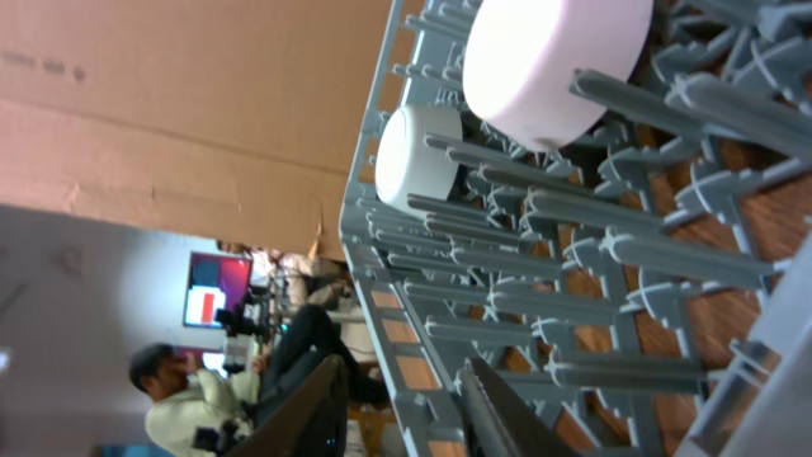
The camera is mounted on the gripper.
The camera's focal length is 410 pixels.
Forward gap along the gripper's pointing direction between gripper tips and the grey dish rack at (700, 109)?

5.8 cm.

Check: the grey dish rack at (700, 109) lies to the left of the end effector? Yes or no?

No.

